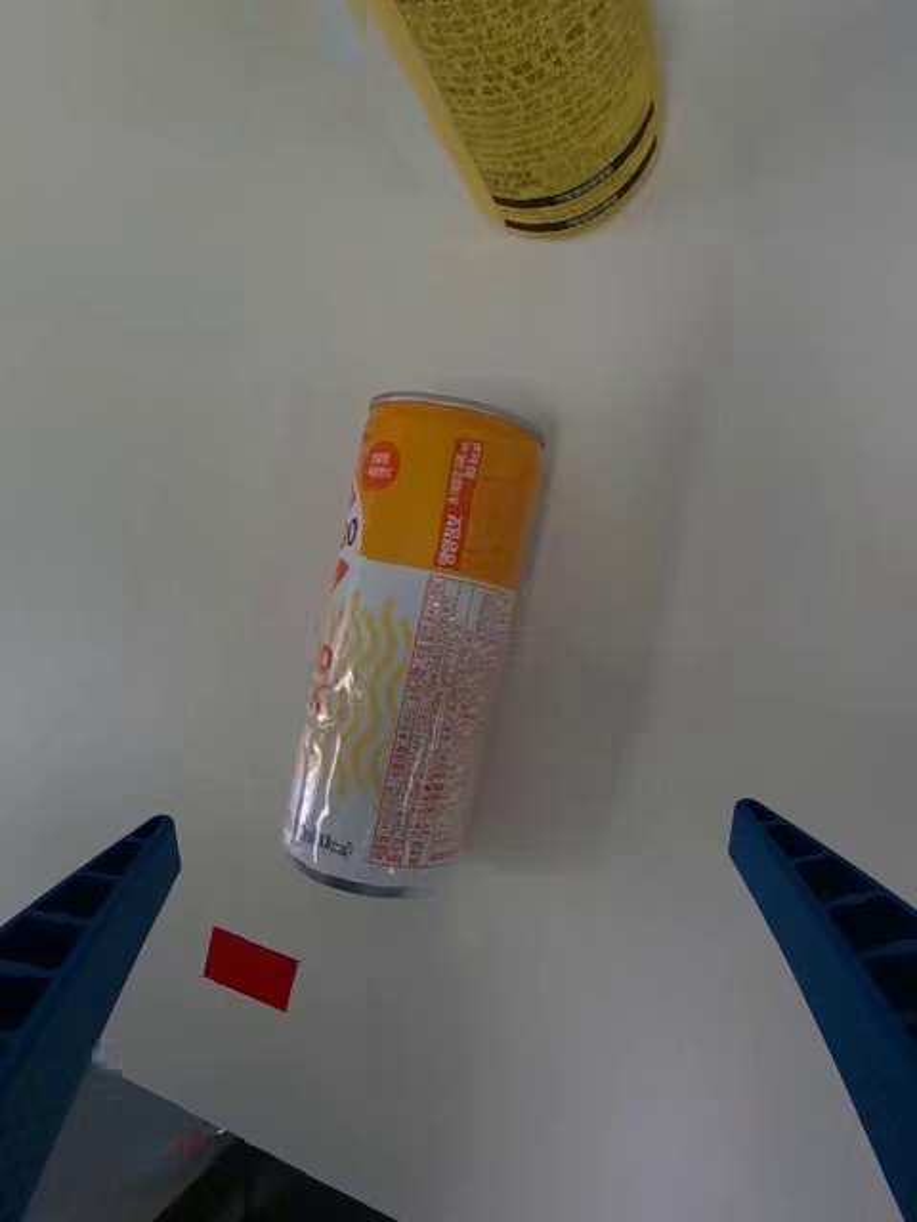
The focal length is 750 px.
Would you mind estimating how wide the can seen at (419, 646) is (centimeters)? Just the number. 5.2
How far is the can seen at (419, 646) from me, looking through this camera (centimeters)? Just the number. 19.5
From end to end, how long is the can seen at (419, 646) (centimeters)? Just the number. 13.1
